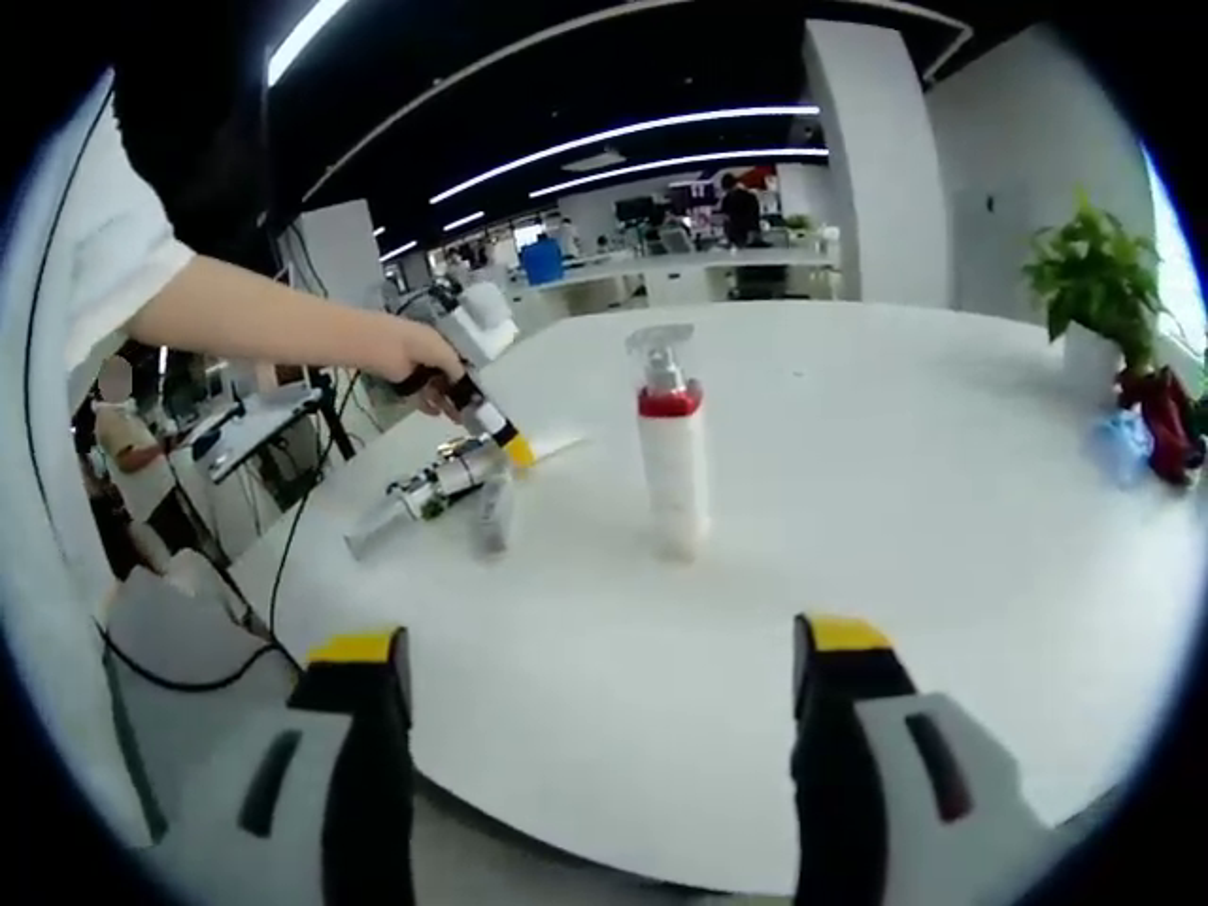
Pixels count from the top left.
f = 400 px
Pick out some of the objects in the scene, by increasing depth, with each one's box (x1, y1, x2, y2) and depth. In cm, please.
gray plastic object: [627, 323, 695, 393], 22.6 cm
gray plastic object: [476, 468, 515, 555], 36.1 cm
gray plastic object: [345, 479, 434, 561], 39.1 cm
computer monitor: [668, 181, 717, 215], 407.1 cm
computer monitor: [615, 196, 657, 223], 458.6 cm

